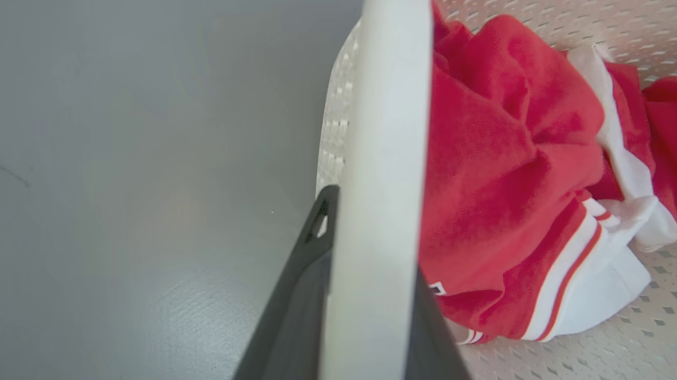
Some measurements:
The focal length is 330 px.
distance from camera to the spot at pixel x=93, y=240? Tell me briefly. 183 millimetres, roughly.
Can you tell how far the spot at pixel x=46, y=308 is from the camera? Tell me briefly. I'd estimate 182 millimetres.
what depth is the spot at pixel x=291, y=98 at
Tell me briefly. I'd estimate 199 millimetres.
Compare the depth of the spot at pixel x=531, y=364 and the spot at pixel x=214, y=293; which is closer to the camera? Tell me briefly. The spot at pixel x=531, y=364 is nearer.
